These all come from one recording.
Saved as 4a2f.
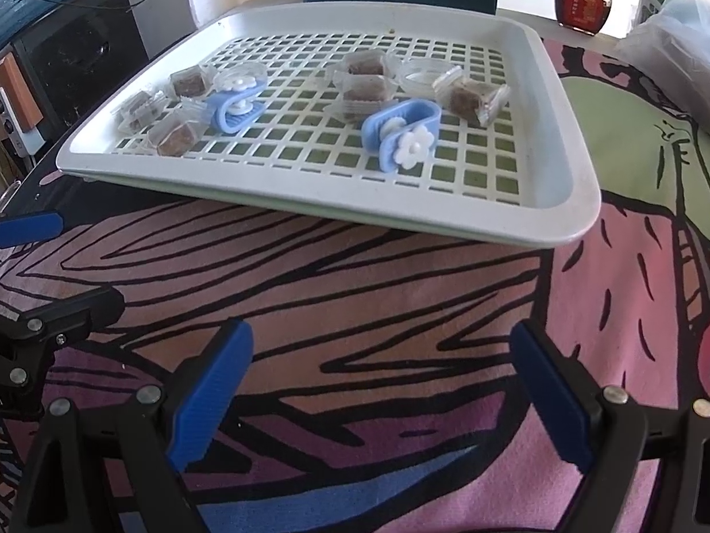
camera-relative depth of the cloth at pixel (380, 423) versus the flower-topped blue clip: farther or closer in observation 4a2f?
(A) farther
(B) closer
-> B
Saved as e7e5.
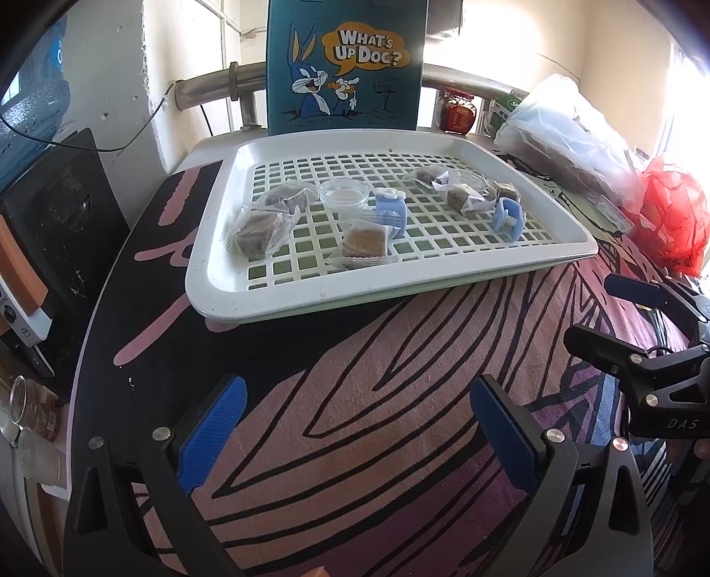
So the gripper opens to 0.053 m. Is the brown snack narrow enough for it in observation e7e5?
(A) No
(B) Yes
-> B
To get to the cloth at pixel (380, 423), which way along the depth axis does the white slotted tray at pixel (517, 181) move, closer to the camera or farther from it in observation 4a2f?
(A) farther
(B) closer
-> B
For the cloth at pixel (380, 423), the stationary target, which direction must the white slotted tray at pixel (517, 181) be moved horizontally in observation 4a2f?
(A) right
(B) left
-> B
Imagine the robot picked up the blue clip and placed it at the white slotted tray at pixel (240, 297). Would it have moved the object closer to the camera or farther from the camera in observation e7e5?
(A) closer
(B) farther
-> A
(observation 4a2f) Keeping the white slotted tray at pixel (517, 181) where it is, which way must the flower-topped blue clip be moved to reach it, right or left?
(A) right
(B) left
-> A
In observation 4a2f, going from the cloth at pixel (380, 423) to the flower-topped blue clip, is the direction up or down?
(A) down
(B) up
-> B
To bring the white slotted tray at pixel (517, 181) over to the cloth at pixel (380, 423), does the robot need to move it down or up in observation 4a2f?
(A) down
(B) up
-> A
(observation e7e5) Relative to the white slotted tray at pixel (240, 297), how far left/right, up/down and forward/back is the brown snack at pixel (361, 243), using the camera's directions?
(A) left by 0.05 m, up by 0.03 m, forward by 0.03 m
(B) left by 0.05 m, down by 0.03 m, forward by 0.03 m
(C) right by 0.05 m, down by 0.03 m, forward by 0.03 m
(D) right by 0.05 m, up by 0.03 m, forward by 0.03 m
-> D
